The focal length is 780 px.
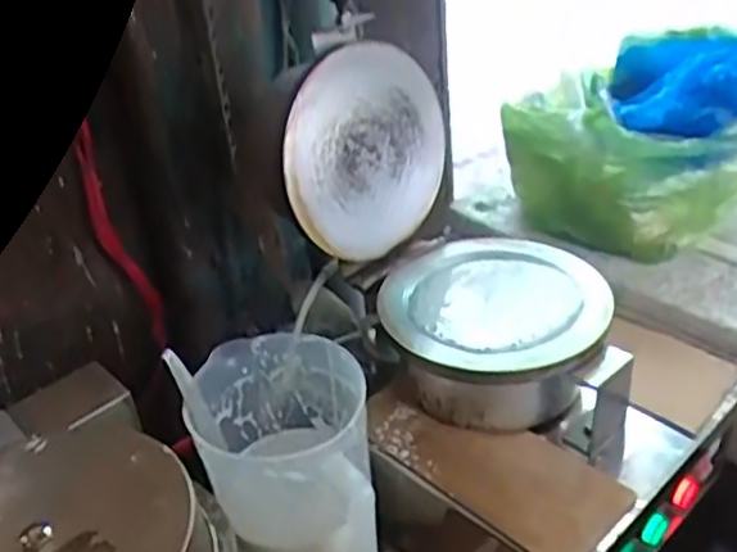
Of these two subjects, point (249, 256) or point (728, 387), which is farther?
point (249, 256)

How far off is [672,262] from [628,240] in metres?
0.054

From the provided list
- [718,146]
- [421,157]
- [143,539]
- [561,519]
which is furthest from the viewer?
[718,146]

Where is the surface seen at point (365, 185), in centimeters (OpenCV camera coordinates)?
(-0.3, -8.3, 71.9)

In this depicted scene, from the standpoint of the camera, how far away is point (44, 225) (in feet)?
2.814

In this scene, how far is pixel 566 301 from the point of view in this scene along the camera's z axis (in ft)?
2.312

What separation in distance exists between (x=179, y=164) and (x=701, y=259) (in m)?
0.570

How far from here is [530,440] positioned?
0.639 meters

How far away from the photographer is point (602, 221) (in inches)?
33.28

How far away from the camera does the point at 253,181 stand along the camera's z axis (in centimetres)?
89.4

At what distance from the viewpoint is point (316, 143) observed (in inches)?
26.31

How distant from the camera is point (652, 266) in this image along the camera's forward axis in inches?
32.70

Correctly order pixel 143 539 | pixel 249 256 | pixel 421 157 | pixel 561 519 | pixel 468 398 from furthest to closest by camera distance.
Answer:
pixel 249 256, pixel 421 157, pixel 468 398, pixel 561 519, pixel 143 539

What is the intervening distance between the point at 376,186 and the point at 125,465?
0.355 meters

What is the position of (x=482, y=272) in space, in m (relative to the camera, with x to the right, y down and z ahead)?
(0.109, -0.003, 0.745)

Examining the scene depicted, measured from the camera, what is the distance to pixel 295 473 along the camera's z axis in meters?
0.544

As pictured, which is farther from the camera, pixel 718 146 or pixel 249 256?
pixel 249 256

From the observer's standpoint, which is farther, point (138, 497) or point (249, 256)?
point (249, 256)

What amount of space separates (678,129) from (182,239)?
0.572m

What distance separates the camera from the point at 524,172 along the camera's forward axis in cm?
89.8

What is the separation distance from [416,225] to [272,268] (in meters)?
0.289

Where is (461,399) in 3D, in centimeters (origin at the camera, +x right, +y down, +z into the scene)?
(7.7, 10.2, 64.4)

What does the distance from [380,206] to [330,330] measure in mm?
342
